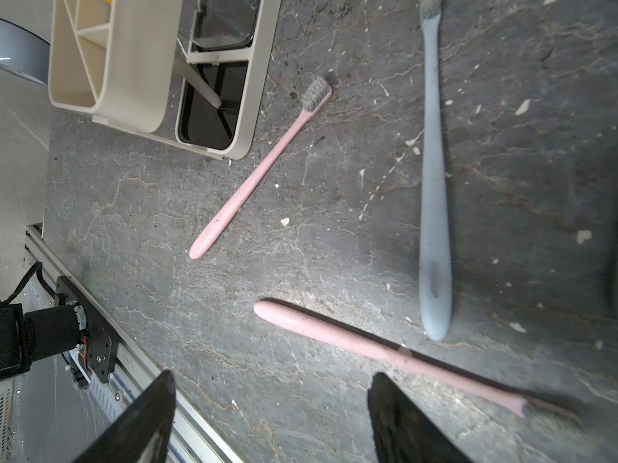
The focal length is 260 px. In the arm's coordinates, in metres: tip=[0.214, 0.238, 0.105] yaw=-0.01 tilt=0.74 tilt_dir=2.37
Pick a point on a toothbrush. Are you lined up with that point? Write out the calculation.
Toothbrush: at (317, 94)
Where the gripper would land, going straight down: (357, 318)
Offset right in the image ≈ -0.019 m
Offset up in the image ≈ 0.138 m
Image right, in the arm's axes = (cos(yaw), sin(yaw)) = (cos(-0.01), sin(-0.01)) = (1.000, -0.010)
Image up, in the arm's axes = (-sin(yaw), cos(yaw)) = (0.010, 1.000)
Move = offset right * image right + offset up * image up = -0.019 * (1.000, -0.010) + 0.138 * (0.010, 1.000) = (-0.018, 0.138) m
Target = tip + move = (0.214, 0.238) + (-0.018, 0.138) = (0.196, 0.376) m
Length of the move = sqrt((-0.018)^2 + 0.138^2) = 0.139 m
Lined up (within 0.02 m)? 0.139 >= 0.02, so no
